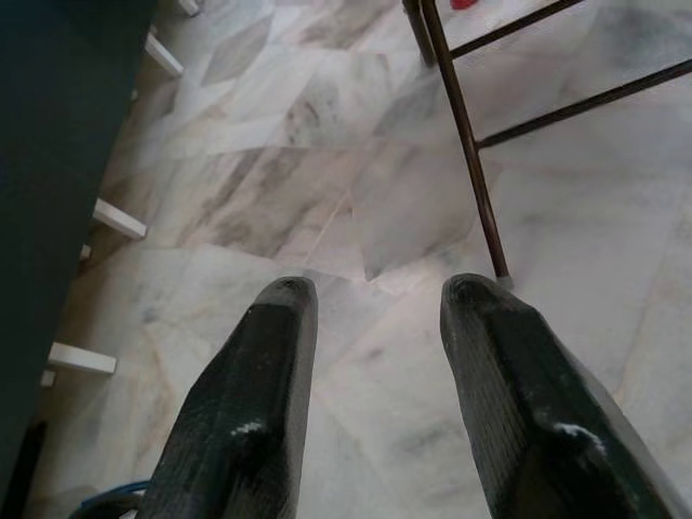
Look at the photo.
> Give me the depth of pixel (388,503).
Approximately 68.3 centimetres.
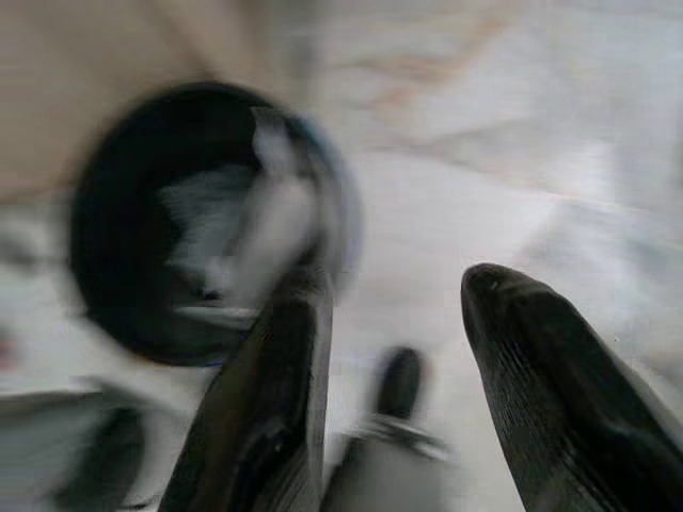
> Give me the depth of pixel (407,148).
Approximately 72.1 centimetres.
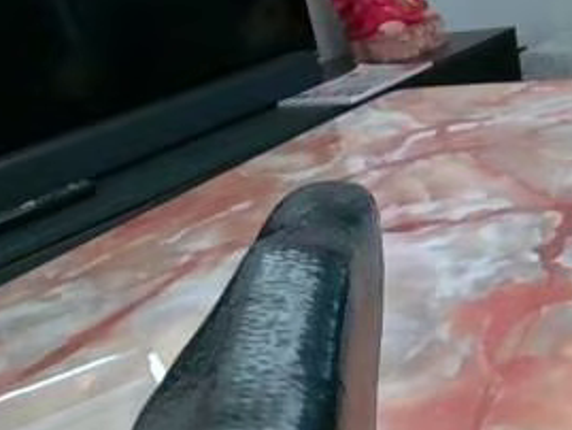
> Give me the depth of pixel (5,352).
Approximately 51.6 centimetres.
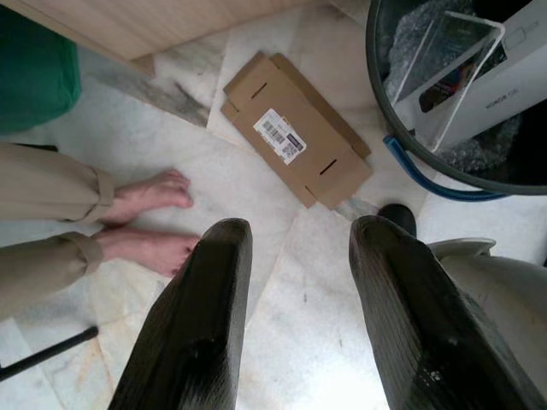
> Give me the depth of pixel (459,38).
Approximately 46.0 centimetres.
